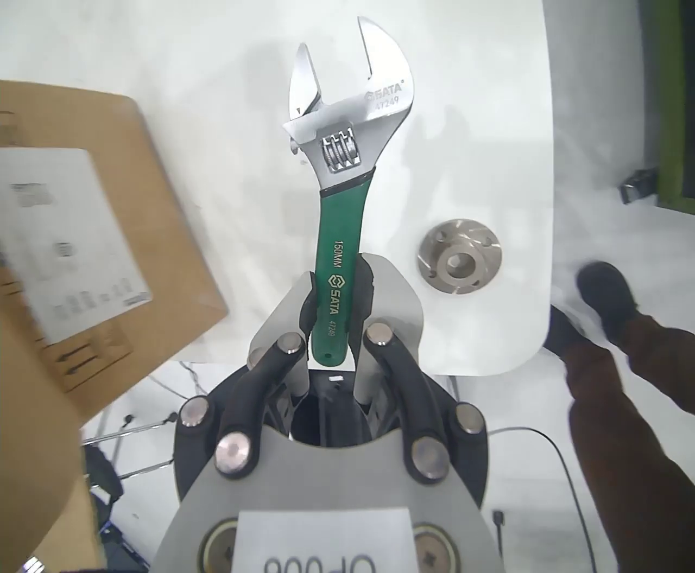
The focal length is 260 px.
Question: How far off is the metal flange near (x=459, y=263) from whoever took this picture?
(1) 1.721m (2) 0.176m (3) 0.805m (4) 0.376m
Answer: 2

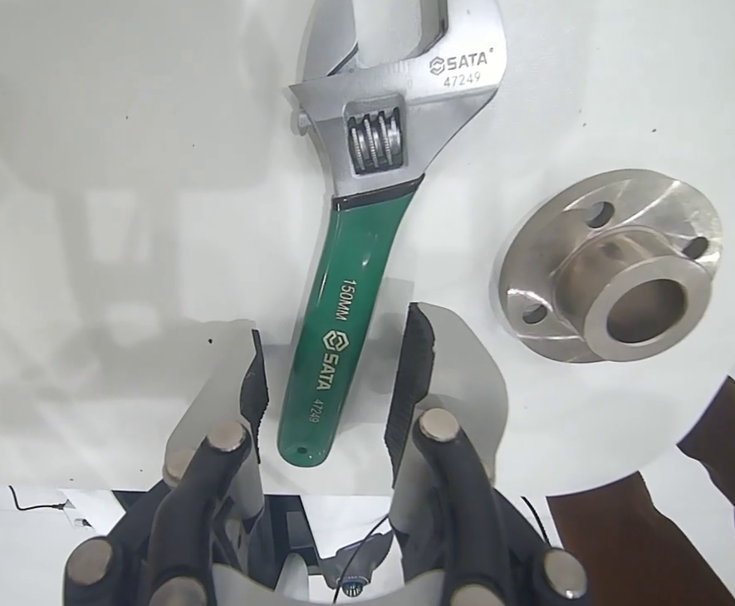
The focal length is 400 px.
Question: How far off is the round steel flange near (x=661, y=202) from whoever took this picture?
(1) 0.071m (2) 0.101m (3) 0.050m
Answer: 2

